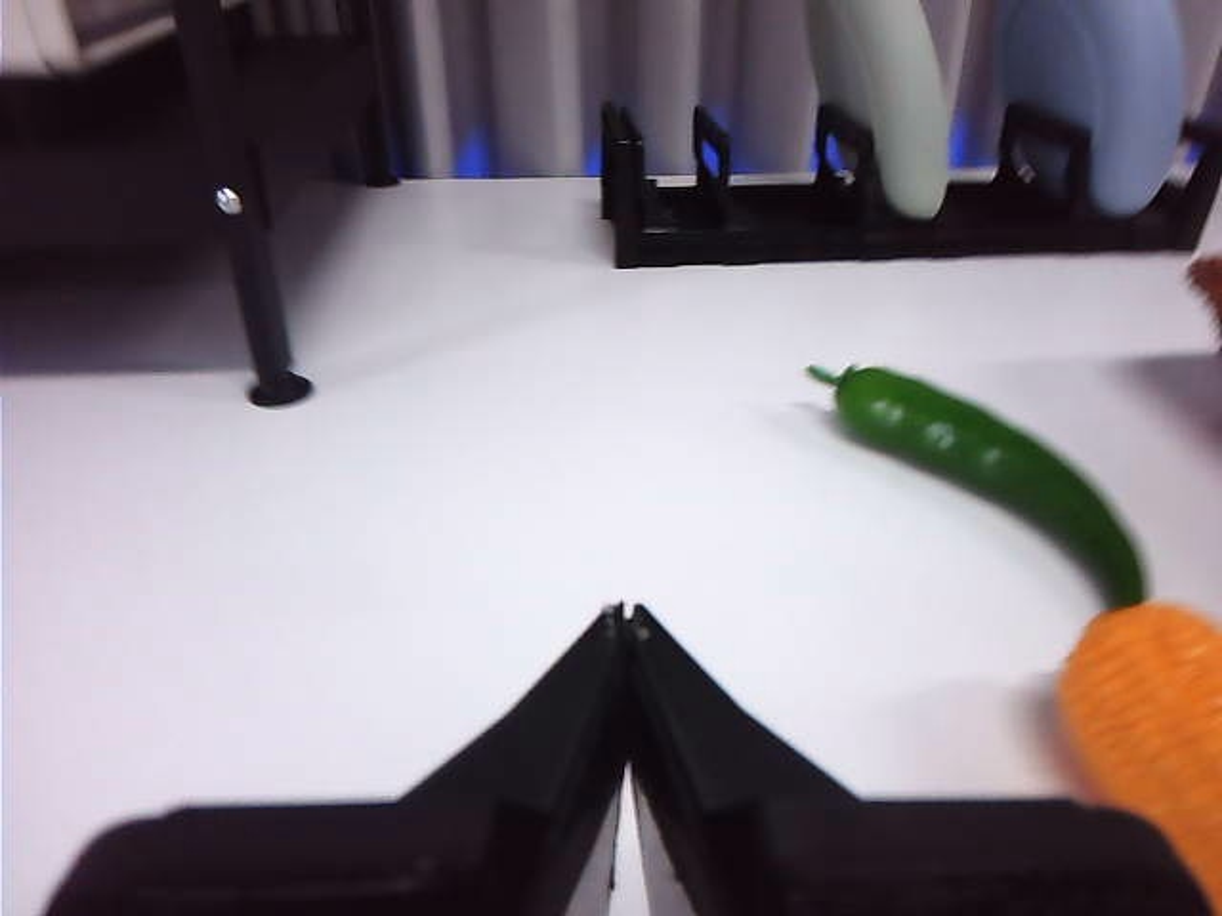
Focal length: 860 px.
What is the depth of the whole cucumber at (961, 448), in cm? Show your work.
True size ≈ 13.8 cm
Opposite edges: (842, 370), (1147, 570)
Size in pixels = sqrt((1147 - 842)^2 + (570 - 370)^2) = 365 px
Distance from the camera = focal length * true size / size in pixels = 860 * 13.8 / 365 = 32.5 cm
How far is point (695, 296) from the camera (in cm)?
52.5
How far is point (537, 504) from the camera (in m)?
0.341
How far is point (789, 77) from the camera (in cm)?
72.2
